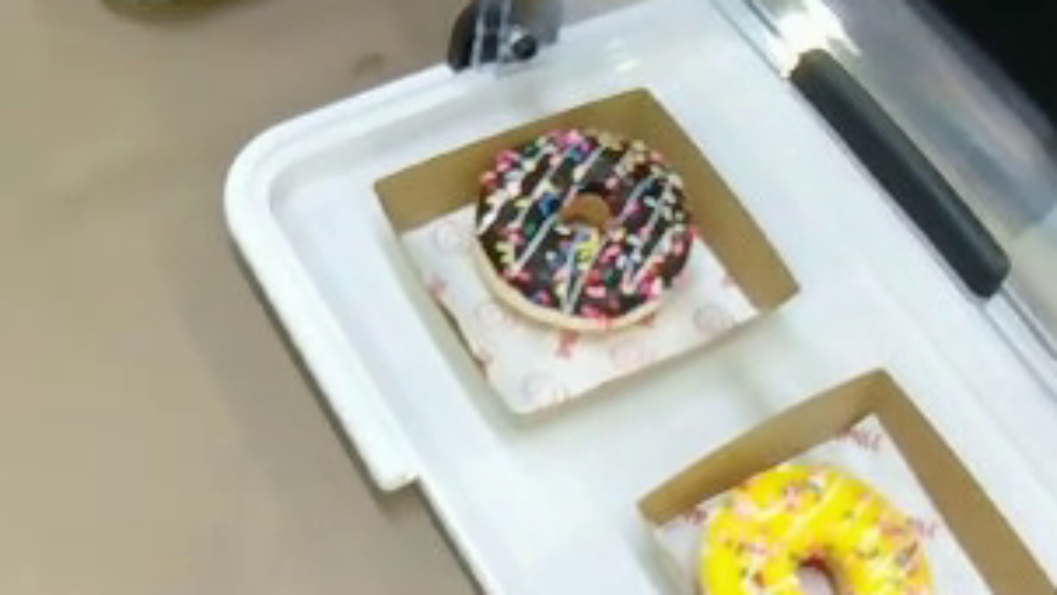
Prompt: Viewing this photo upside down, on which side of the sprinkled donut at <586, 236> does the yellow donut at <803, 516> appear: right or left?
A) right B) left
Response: B

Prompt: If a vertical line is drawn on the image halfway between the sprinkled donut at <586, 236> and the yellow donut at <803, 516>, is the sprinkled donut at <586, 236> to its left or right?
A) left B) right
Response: A

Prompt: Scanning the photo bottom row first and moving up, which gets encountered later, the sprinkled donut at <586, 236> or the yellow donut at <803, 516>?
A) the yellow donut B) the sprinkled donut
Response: B

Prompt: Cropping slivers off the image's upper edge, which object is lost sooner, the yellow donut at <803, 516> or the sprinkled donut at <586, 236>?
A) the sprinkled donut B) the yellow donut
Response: A

